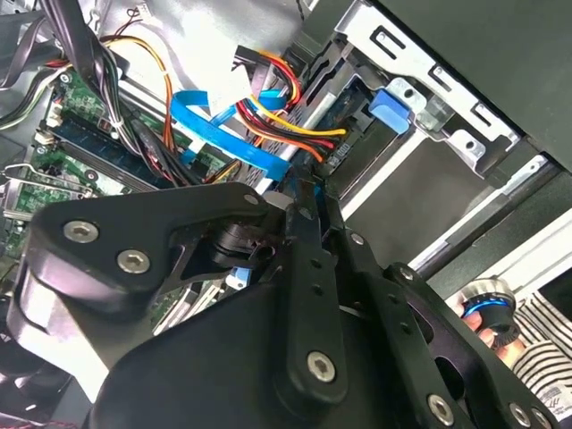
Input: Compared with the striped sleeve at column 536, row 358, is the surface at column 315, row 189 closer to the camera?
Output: Yes.
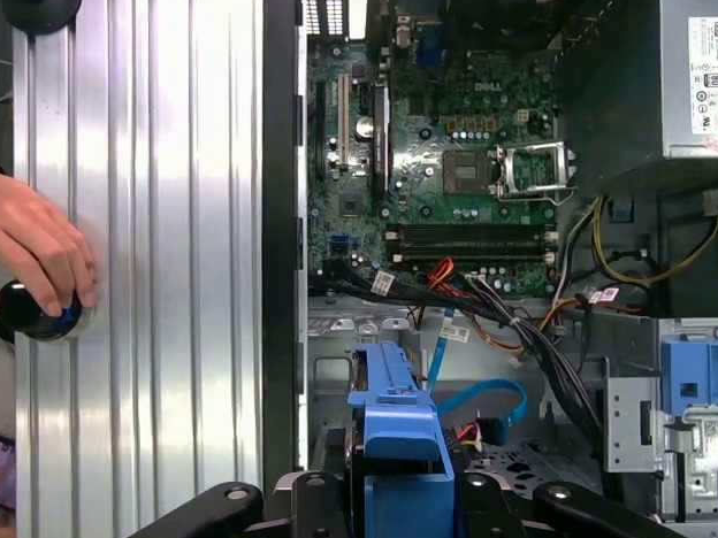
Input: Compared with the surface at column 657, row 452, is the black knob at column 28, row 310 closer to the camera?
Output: No.
